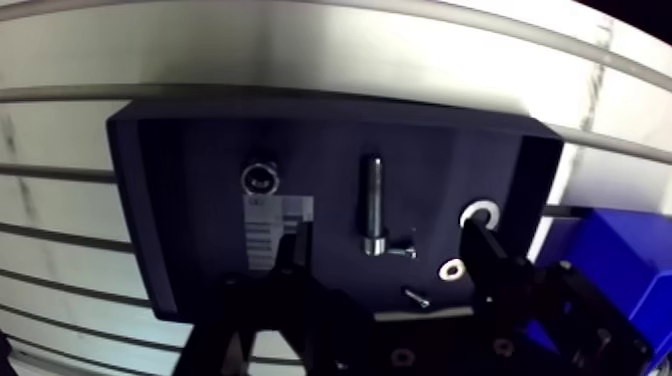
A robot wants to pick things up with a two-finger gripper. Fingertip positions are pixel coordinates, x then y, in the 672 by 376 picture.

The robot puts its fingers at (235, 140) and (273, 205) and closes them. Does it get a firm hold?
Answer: Yes

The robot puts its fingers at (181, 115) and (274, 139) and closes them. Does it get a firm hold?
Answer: No

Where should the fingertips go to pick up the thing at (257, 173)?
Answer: [[219, 157], [301, 182]]

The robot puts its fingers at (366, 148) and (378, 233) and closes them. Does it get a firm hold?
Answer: No

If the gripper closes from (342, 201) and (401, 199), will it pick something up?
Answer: Yes

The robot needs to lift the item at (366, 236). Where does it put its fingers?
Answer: [[340, 200], [404, 200]]

